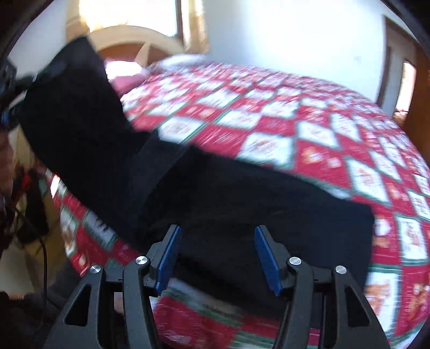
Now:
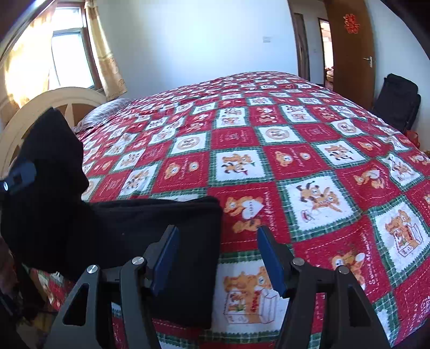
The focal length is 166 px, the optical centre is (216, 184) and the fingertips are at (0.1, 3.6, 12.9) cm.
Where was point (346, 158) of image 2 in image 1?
[424, 213]
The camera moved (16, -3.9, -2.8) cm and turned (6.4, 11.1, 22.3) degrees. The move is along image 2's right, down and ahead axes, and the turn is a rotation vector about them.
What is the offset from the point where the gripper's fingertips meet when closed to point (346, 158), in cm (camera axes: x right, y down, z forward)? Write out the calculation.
Same point in image 1: (424, 213)
Lens distortion: too large to triangulate
Estimated depth ~ 21.8 cm
Right of the camera ~ 22.3 cm
Down from the camera ~ -4.5 cm
From the fingertips = (right, down, depth) - fingertips = (22.3, -4.5, 21.8) - (0.1, 3.6, 12.9) = (22.2, -8.1, 8.9) cm
Between the fingers? no
